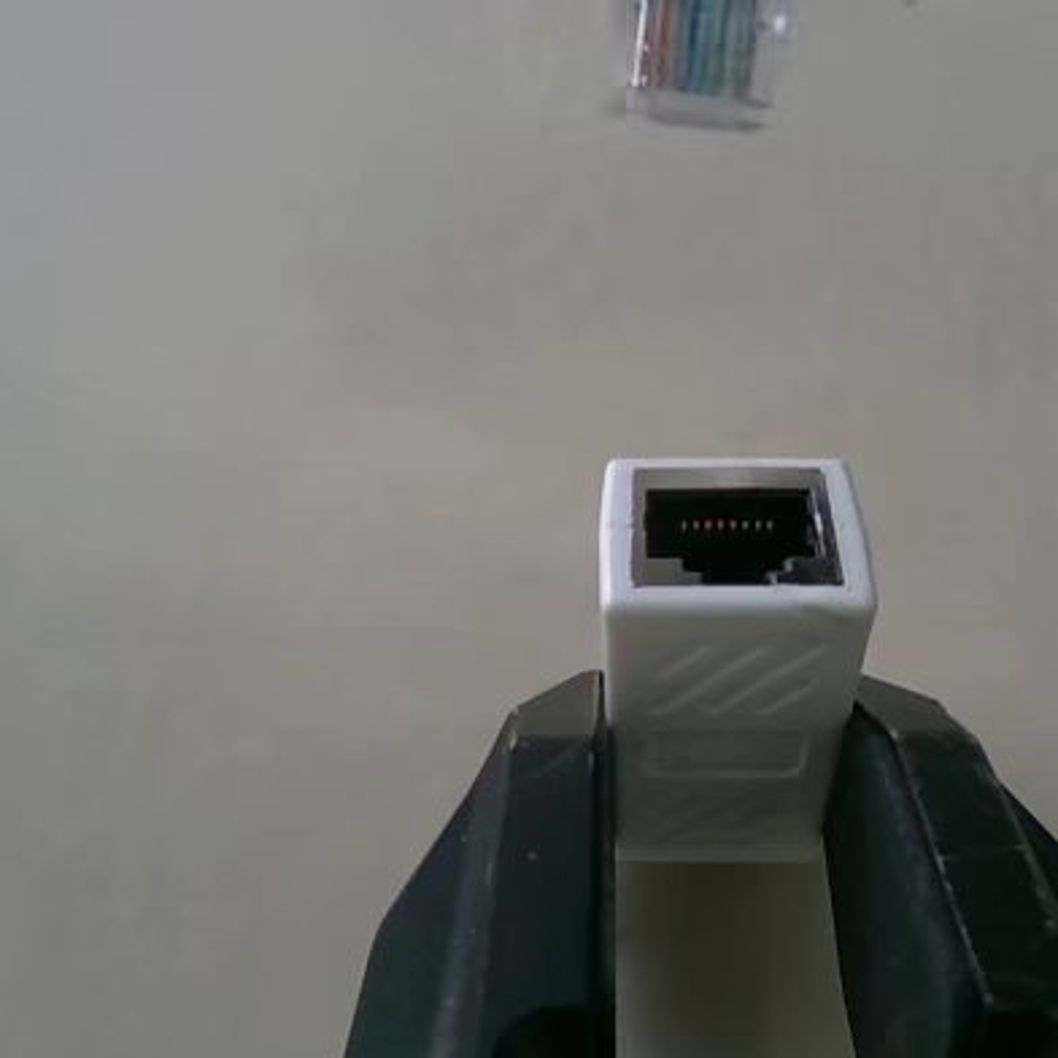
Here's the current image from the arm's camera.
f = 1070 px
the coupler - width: 2.0 centimeters
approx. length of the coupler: 3.6 centimeters
